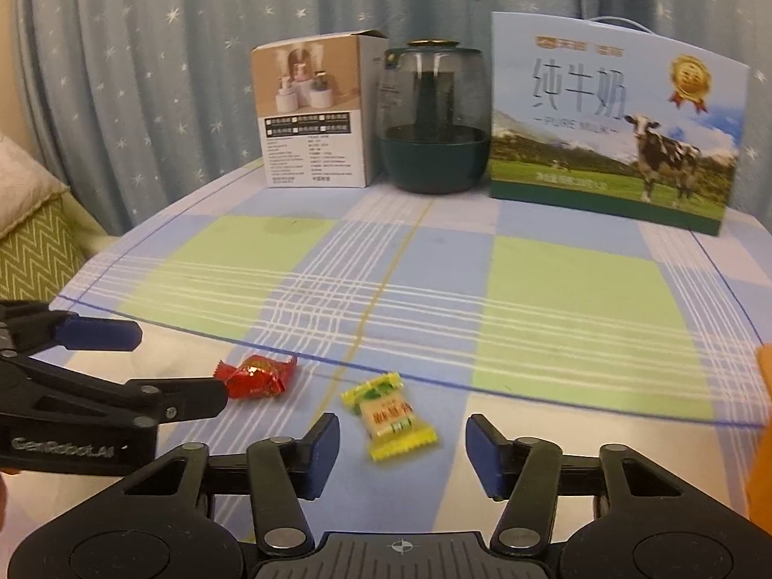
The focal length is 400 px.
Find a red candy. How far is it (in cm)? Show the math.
Position in the image: (261, 377)
Opposite edges: (254, 355), (254, 398)
Span in pixels = 398 - 355 = 43 px
Physical span: about 2.3 cm
Distance = focal length * physical span / span in pixels = 400 * 2.3 / 43 = 21.4 cm
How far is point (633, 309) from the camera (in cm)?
25.0
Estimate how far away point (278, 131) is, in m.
0.419
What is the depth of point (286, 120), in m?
0.409
